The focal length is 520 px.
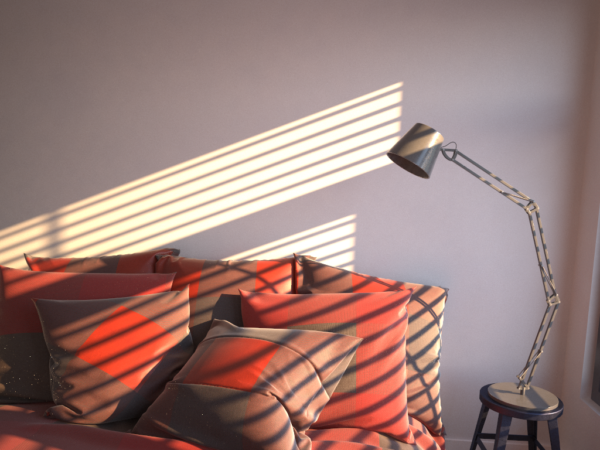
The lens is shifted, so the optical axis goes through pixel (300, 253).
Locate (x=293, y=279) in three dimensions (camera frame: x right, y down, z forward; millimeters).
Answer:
(-31, 122, 2411)

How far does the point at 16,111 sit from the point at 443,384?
103 inches

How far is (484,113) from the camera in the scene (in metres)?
2.48

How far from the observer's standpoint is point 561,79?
2.43 meters

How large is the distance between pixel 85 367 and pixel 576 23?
258cm

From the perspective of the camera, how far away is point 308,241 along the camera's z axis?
263cm

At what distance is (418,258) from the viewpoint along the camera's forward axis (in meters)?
2.59

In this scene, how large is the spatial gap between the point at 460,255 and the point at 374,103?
2.81 feet

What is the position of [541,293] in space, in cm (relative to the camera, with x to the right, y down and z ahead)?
(119, 20, 256)

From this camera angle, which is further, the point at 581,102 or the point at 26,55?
the point at 26,55

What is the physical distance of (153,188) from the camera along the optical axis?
2663 millimetres

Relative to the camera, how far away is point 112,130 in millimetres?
2642

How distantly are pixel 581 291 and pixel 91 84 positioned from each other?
2605 millimetres

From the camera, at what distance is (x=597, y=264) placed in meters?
2.34

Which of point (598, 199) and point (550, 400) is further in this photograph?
point (598, 199)

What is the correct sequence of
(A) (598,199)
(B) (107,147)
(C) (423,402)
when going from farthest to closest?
(B) (107,147) > (A) (598,199) > (C) (423,402)

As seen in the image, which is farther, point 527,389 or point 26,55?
point 26,55

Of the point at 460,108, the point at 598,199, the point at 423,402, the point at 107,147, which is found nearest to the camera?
the point at 423,402

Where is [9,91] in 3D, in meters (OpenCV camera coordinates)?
(-1.49, -0.83, 2.66)

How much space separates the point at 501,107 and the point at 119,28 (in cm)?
191

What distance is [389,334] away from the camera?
2007 mm

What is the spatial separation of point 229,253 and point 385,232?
2.61ft

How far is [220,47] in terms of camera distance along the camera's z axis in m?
2.55
